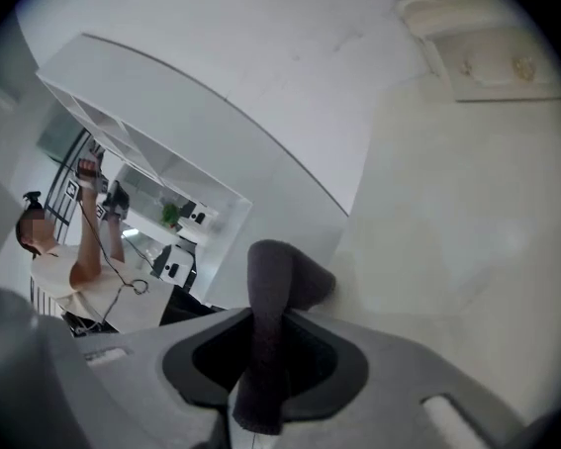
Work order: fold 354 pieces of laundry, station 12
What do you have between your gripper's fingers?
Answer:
You are holding a dark, soft-looking piece of fabric.
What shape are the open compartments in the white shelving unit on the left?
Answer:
The shelf compartments are rectangular.
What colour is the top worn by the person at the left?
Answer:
White or cream
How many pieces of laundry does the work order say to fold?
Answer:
The work order says to fold 354 pieces of laundry.
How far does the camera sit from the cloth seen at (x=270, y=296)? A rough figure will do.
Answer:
10 centimetres.
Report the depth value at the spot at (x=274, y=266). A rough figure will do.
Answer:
10 centimetres.
